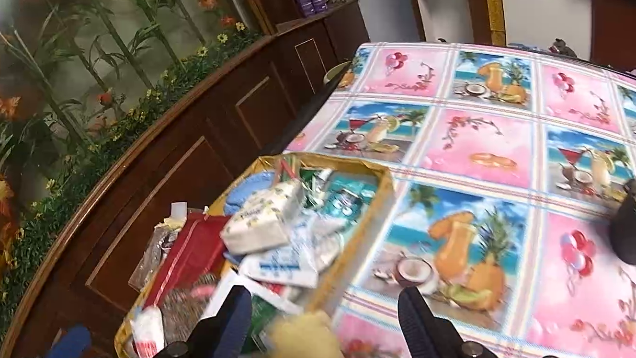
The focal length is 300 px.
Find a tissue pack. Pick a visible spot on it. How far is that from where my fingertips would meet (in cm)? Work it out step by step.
Where the fingertips would meet: pixel (327, 295), depth ≈ 12.9 cm
Tissue pack: pixel (260, 220), depth ≈ 21.2 cm
Ahead = object depth - fingertip depth = 21.2 - 12.9 = 8.3 cm
Right of the fingertips ≈ -4.8 cm
Down from the fingertips ≈ -3.2 cm
Total distance = sqrt(ahead^2 + right^2 + down^2) = sqrt(8.3^2 + (-4.8)^2 + (-3.2)^2) = 10.1 cm
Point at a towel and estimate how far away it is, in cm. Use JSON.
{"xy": [299, 354], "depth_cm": 16.3}
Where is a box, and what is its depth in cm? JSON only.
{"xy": [361, 235], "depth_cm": 22.9}
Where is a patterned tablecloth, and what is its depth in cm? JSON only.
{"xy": [495, 297], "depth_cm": 19.4}
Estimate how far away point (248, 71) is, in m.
1.082
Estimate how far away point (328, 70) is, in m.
1.344
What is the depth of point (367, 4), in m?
1.327
